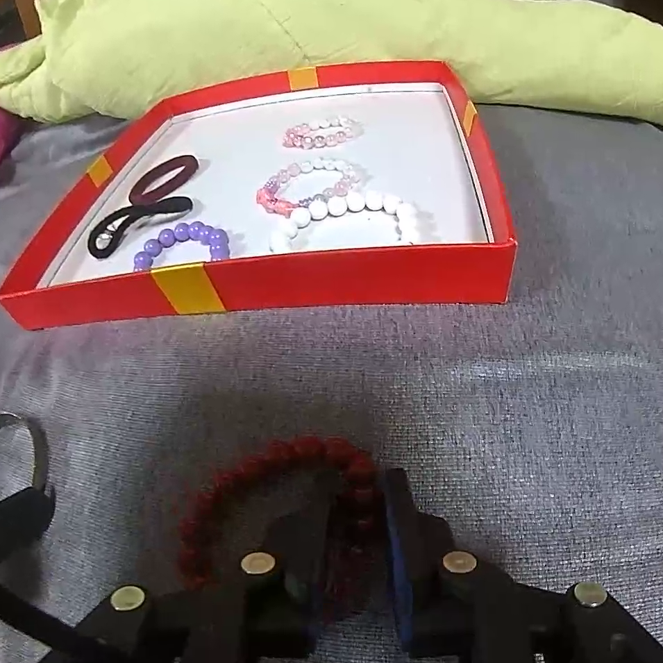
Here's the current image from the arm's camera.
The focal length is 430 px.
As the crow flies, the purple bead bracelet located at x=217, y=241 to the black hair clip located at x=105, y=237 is 10.1cm.
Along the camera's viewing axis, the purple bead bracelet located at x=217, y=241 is 19.4cm out.
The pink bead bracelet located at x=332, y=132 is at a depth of 26.3cm.
